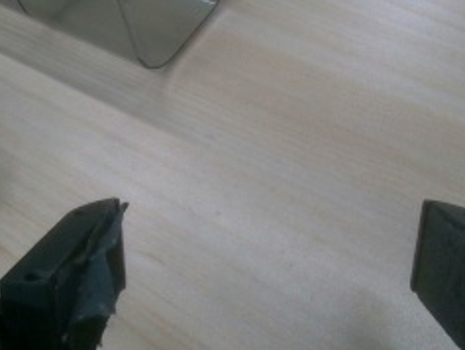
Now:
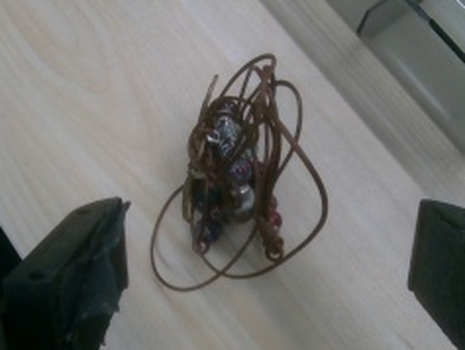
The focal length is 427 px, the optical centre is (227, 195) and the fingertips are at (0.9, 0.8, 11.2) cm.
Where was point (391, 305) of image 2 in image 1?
[132, 230]
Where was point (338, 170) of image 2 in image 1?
[47, 129]
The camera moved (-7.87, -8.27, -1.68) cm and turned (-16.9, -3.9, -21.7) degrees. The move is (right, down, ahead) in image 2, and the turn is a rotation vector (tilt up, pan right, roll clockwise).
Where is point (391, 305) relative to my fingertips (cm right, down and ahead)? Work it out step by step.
Same point in image 1: (132, 230)
Lens distortion: small
Corrected for the turn = (132, 230) rotated by (16.9, 3.9, 21.7) degrees = (177, 73)
Shift in y = 73 − 305 = -232 px
Pixels from centre = 73 − 195 = -122 px
Depth = (focal length × move down − pixels from centre × move ahead) / shift = (427 × (-8.27) − (-122) × (-1.68)) / (-232) = (-3531.29 − 204.96) / (-232) = -3736.25 / (-232) = 16.1 cm
Right of the camera = (x − centre x) × depth / focal length = (391 − 227) × 16.1 / 427 = 6.2 cm
Down from the camera = (y − centre y) × depth / focal length = (305 − 195) × 16.1 / 427 = 4.1 cm
Offset = (right, down, depth) − fingertips = (6.2, 4.1, 16.1) − (0.9, 0.8, 11.2) = (5.3, 3.3, 4.9) cm
Between the fingers? no
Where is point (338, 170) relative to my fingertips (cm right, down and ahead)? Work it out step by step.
Same point in image 1: (47, 129)
Lens distortion: small
Corrected for the turn = (47, 129) rotated by (16.9, 3.9, 21.7) degrees = (126, -69)
Shift in y = -69 − 170 = -239 px
Pixels from centre = -69 − 195 = -264 px
Depth = (focal length × move down − pixels from centre × move ahead) / shift = (427 × (-8.27) − (-264) × (-1.68)) / (-239) = (-3531.29 − 443.52) / (-239) = -3974.81 / (-239) = 16.6 cm
Right of the camera = (x − centre x) × depth / focal length = (338 − 227) × 16.6 / 427 = 4.3 cm
Down from the camera = (y − centre y) × depth / focal length = (170 − 195) × 16.6 / 427 = -1.0 cm
Offset = (right, down, depth) − fingertips = (4.3, -1.0, 16.6) − (0.9, 0.8, 11.2) = (3.4, -1.8, 5.4) cm
Between the fingers? no
